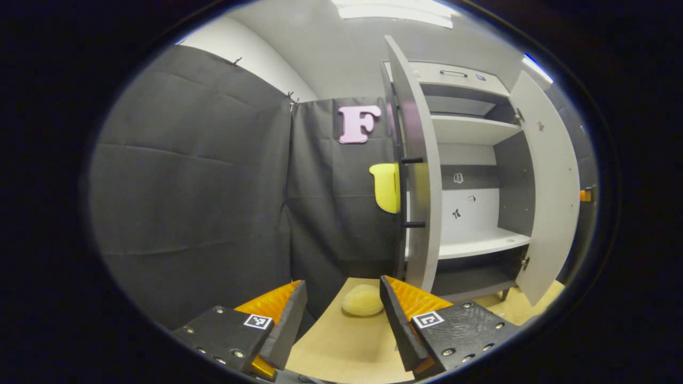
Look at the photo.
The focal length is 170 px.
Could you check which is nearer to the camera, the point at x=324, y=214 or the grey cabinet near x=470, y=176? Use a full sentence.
Of the grey cabinet near x=470, y=176 and the point at x=324, y=214, the one nearer the lens is the grey cabinet near x=470, y=176.

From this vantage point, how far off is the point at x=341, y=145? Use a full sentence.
The z-distance from the camera to the point at x=341, y=145 is 102.3 centimeters.

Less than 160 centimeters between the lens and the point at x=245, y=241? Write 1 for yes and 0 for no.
1

